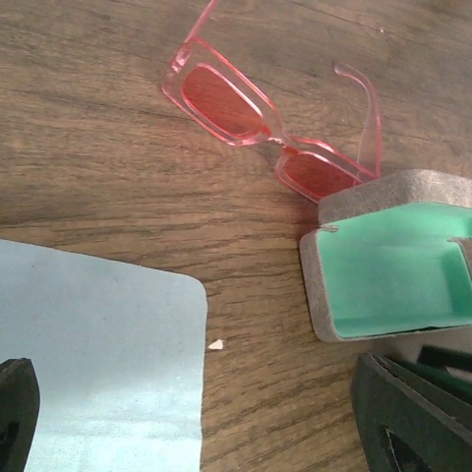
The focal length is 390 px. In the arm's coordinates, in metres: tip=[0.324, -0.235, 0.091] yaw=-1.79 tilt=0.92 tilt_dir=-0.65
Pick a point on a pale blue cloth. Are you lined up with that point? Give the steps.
Pale blue cloth: at (111, 331)
Spot straight below the gripper: (103, 384)
Gap right in the image ≈ 0.002 m
Gap up in the image ≈ 0.022 m
Image right, in the arm's axes = (cos(yaw), sin(yaw)) = (cos(-1.79), sin(-1.79)) = (-0.217, -0.976)
Image up, in the arm's axes = (-sin(yaw), cos(yaw)) = (0.976, -0.217)
Move = gap right * image right + gap up * image up = 0.002 * (-0.217, -0.976) + 0.022 * (0.976, -0.217) = (0.021, -0.007) m
Goal = tip + move = (0.324, -0.235) + (0.021, -0.007) = (0.345, -0.242) m
Length of the move = sqrt(0.021^2 + (-0.007)^2) = 0.022 m
Lined up (within 0.02 m)? 0.022 >= 0.02, so no
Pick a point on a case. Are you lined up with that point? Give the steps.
Case: at (386, 269)
Spot straight below the gripper: (103, 384)
Gap right in the image ≈ 0.199 m
Gap up in the image ≈ 0.075 m
Image right, in the arm's axes = (cos(yaw), sin(yaw)) = (cos(-1.79), sin(-1.79)) = (-0.217, -0.976)
Image up, in the arm's axes = (-sin(yaw), cos(yaw)) = (0.976, -0.217)
Move = gap right * image right + gap up * image up = 0.199 * (-0.217, -0.976) + 0.075 * (0.976, -0.217) = (0.030, -0.210) m
Goal = tip + move = (0.324, -0.235) + (0.030, -0.210) = (0.354, -0.445) m
Length of the move = sqrt(0.030^2 + (-0.210)^2) = 0.212 m
Lined up (within 0.02 m)? 0.212 >= 0.02, so no
